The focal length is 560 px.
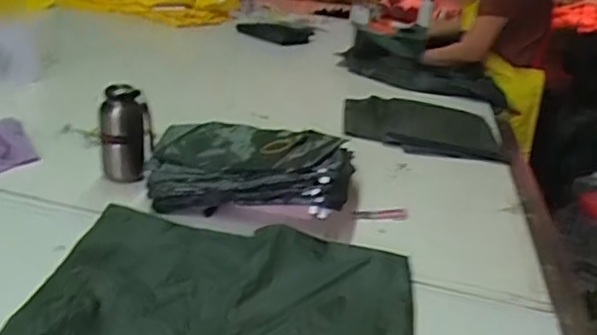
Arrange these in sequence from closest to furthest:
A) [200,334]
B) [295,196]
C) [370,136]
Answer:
[200,334], [295,196], [370,136]

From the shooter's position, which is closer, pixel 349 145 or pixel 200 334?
pixel 200 334

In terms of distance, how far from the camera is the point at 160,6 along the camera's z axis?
2.56 metres

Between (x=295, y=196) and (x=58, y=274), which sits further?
(x=295, y=196)

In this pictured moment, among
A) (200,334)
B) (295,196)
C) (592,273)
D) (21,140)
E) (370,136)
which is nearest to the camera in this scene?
(200,334)

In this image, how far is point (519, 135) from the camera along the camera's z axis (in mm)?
2006

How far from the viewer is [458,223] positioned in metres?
1.04

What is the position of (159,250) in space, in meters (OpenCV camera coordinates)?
(-0.192, 0.115, 0.773)

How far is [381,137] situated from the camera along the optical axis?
49.86 inches

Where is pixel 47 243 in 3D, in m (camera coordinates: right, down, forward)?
(-0.376, 0.114, 0.833)

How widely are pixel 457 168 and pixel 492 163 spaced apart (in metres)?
0.09

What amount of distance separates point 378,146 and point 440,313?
541mm

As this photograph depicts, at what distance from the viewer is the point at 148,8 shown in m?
2.63

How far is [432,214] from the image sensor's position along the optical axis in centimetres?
103.1

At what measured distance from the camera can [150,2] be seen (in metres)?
2.60

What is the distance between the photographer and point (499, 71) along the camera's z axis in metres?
1.81

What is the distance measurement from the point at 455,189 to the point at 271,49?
125.1 centimetres

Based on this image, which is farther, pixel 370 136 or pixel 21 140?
pixel 370 136

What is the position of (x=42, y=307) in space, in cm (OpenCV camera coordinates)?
(-29.0, 15.9, 62.9)

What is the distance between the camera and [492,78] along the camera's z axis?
1.78 metres

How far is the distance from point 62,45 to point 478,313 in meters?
1.36

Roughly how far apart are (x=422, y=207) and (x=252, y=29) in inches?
58.30

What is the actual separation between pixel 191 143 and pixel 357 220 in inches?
13.26
